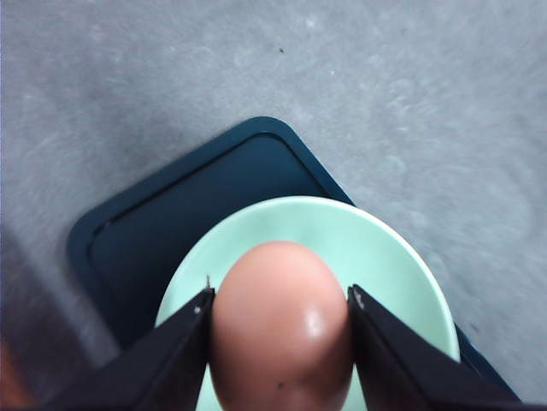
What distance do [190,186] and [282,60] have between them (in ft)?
0.424

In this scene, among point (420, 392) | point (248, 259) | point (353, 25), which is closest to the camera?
point (420, 392)

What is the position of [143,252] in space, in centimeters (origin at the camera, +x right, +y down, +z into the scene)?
(-8.7, 2.9, 24.1)

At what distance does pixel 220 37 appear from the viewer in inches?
12.25

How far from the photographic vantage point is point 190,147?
273 mm

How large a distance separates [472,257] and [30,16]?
1.226 ft

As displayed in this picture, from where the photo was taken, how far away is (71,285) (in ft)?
0.759

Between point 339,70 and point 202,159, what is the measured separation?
135 millimetres

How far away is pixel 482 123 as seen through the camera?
307 mm

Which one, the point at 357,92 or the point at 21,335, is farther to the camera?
the point at 357,92

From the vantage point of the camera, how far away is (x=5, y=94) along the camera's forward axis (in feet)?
0.896

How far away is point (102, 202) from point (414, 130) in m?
0.230

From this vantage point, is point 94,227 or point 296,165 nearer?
point 94,227

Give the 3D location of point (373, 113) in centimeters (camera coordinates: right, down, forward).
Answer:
(6.9, -7.1, 30.0)

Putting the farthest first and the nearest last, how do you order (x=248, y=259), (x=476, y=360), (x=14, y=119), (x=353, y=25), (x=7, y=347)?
(x=353, y=25), (x=14, y=119), (x=476, y=360), (x=7, y=347), (x=248, y=259)

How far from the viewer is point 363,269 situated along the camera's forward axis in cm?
22.0

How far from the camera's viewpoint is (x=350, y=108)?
300 mm

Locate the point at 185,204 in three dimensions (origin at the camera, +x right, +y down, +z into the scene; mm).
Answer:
(-65, 0, 255)

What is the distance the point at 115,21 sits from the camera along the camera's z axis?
0.306 metres

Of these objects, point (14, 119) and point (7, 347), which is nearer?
point (7, 347)

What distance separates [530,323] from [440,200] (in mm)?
97

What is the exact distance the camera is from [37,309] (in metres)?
0.224

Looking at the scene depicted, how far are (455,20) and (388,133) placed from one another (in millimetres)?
140
